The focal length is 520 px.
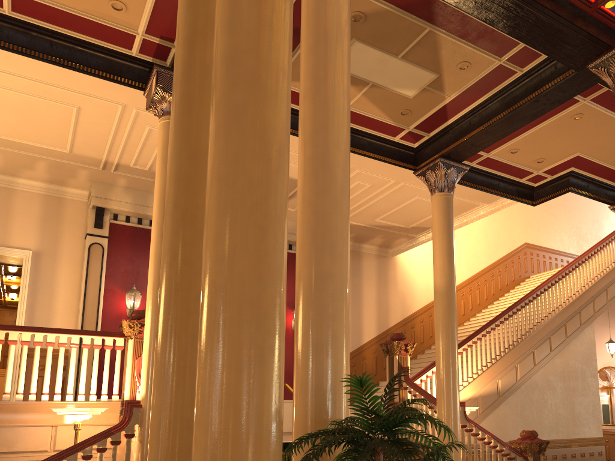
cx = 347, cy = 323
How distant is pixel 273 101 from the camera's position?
2.20 m

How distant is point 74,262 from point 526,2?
347 inches

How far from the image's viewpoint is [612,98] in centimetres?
726

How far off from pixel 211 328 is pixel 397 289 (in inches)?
486

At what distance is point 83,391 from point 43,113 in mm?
4296

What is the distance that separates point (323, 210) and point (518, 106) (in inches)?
193

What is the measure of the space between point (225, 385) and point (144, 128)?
24.5ft

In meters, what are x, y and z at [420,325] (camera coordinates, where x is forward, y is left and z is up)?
(14.41, -1.99, -0.04)

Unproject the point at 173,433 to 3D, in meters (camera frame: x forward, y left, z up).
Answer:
(2.61, 0.87, -0.55)

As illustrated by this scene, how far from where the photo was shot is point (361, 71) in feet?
21.8

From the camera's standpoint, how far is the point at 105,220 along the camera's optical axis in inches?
400

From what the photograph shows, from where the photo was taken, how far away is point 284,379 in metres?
11.8

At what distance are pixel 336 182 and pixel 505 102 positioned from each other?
4.84 metres

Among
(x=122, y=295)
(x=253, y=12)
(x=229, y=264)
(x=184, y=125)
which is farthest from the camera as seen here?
(x=122, y=295)

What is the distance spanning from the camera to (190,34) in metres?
3.00

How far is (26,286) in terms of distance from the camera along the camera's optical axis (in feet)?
31.3

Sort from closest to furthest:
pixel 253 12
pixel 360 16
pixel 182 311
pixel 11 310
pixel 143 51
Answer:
pixel 253 12 < pixel 182 311 < pixel 360 16 < pixel 143 51 < pixel 11 310

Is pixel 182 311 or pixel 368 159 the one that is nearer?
pixel 182 311

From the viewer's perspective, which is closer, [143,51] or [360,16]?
[360,16]

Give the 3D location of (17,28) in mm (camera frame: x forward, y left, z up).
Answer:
(5750, 3690, 3250)

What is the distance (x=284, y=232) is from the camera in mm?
2192

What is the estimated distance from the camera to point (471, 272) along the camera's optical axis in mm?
15770

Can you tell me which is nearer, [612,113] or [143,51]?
[143,51]
